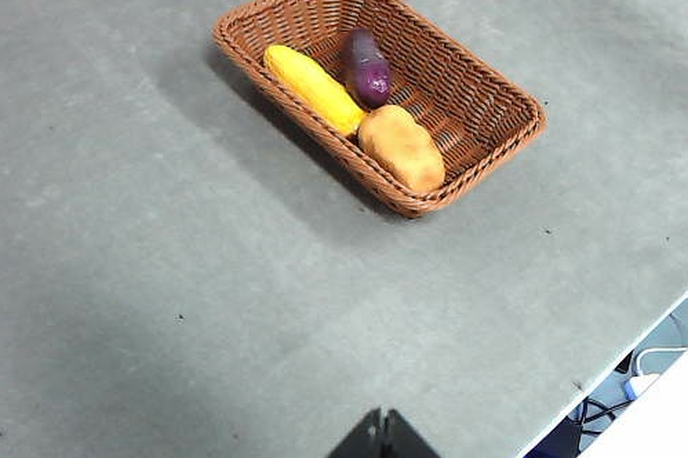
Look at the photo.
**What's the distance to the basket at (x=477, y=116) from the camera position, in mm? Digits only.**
631

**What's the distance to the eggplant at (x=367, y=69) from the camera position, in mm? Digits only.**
576

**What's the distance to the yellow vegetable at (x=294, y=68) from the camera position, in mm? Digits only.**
587

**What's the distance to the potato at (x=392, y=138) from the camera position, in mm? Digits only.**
540

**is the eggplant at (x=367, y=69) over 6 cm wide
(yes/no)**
no

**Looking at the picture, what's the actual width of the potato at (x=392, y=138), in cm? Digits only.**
5.0

